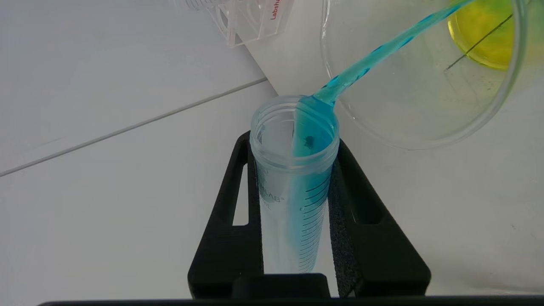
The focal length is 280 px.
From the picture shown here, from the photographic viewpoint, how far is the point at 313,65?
0.996 ft

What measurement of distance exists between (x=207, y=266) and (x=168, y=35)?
0.423 meters

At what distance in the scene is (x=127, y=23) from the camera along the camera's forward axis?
0.403 meters

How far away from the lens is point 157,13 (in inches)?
16.65

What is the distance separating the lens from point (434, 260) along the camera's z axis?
294mm

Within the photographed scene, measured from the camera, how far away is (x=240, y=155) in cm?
11.5

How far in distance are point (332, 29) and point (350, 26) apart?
0.022 meters

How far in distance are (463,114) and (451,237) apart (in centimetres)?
12.8

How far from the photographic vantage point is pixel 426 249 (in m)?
0.297

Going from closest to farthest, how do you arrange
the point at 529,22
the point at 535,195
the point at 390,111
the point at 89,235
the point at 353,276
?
the point at 353,276 → the point at 529,22 → the point at 535,195 → the point at 390,111 → the point at 89,235

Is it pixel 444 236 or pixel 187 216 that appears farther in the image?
pixel 187 216

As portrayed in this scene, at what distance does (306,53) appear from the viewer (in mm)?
304

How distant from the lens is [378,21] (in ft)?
0.707

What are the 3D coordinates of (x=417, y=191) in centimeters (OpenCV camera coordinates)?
(15.0, 4.0, 27.4)

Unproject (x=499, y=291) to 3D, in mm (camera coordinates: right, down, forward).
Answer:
(202, 123, 239)

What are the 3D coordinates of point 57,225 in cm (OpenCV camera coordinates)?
(-22.6, 8.0, 28.9)

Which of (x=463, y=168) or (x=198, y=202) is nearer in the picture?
(x=463, y=168)

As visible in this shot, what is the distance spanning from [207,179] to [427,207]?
249mm

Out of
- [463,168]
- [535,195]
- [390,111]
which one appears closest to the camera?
[535,195]

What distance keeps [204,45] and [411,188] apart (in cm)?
34.8

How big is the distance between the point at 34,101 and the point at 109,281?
0.767 feet

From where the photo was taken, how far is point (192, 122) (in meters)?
0.370
